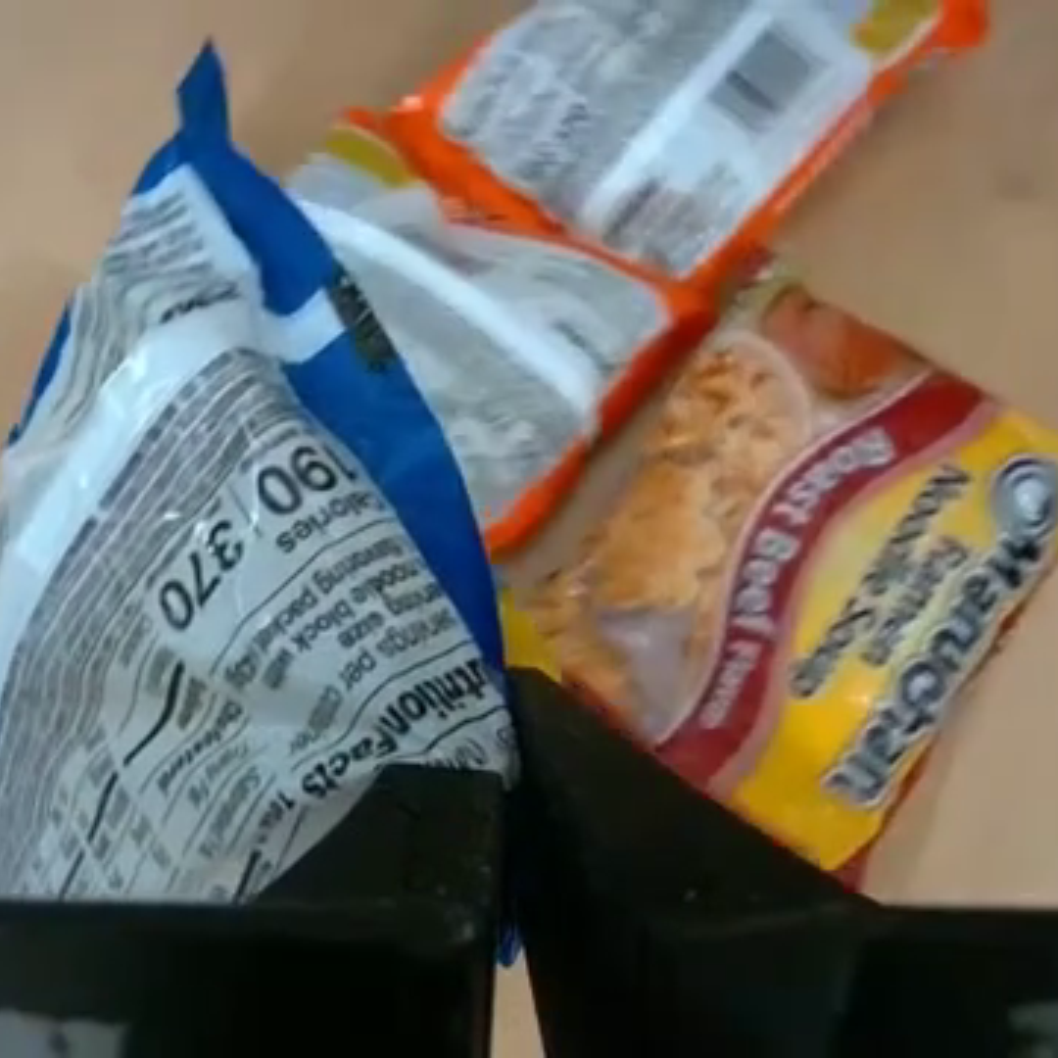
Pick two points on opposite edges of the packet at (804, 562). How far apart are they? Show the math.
Real span ≈ 9.8 cm
Edge pixels: (635, 453), (973, 672)
Apparent span = √((973 − 635)² + (672 − 453)²) = 403 px
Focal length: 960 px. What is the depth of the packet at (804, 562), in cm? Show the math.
Depth = focal length × real span / apparent span = 960 × 9.8 / 403 = 23.3 cm
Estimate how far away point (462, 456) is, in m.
0.24
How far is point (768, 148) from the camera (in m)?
0.27
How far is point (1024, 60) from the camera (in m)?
0.31
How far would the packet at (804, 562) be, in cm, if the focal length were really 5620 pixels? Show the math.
Depth = focal length × real span / apparent span = 5620 × 9.8 / 403 = 136.7 cm
